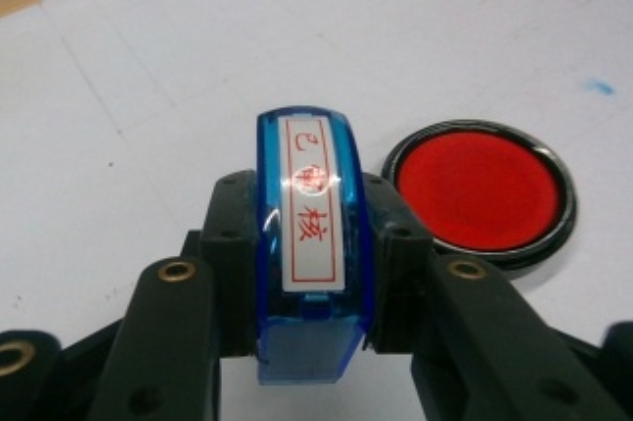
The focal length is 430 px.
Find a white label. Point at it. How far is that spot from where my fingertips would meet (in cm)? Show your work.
Where the fingertips would meet: at (295, 217), depth ≈ 10.8 cm
White label: at (308, 177), depth ≈ 9.4 cm
Ahead = object depth - fingertip depth = 9.4 - 10.8 = -1.4 cm
Right of the fingertips ≈ 0.2 cm
Down from the fingertips ≈ -0.8 cm
Straight-line distance = √(ahead² + right² + down²) = √((-1.4)² + 0.2² + (-0.8)²) = 1.6 cm
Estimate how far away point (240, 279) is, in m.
0.08
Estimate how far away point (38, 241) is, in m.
0.18
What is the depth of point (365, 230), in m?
0.09
